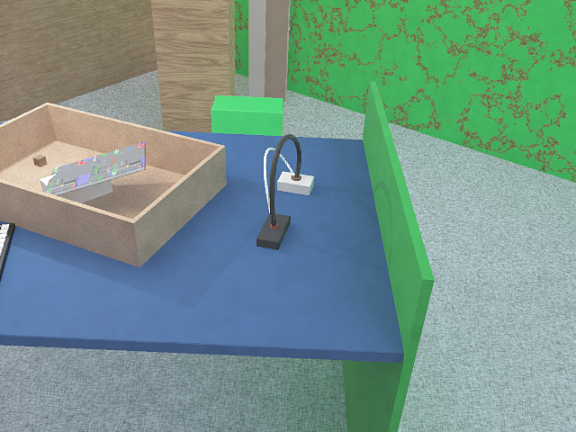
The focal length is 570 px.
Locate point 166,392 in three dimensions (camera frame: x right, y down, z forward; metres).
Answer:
(-0.424, 0.620, 1.982)

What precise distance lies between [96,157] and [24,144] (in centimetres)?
29.3

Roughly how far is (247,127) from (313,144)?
890 mm

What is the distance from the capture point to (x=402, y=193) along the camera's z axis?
119.6 cm

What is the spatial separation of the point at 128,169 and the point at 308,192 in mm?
471

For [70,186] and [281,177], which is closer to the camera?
[70,186]

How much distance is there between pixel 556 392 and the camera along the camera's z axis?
205.0 centimetres

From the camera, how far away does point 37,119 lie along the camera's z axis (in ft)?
5.409

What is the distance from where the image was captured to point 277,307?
117.0cm

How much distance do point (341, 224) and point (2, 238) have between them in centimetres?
80.1

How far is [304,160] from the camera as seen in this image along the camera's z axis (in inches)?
66.86

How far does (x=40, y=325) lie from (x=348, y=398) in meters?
1.116

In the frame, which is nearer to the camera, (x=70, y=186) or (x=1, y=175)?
(x=70, y=186)

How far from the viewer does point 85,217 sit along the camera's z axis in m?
1.245

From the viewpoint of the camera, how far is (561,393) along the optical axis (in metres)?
2.048

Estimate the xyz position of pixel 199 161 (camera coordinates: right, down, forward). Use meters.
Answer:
(-0.242, -0.149, 1.546)

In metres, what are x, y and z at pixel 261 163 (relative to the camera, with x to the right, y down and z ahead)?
(-0.079, -0.156, 1.674)

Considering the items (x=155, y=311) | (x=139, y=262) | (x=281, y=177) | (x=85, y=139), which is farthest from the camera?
(x=85, y=139)

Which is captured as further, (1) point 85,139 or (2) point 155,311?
(1) point 85,139

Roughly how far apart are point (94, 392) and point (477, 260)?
5.802 ft

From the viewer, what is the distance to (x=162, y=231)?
1.309 metres

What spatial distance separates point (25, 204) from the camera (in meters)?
1.309

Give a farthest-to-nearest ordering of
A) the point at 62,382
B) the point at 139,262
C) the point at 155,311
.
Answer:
the point at 62,382
the point at 139,262
the point at 155,311
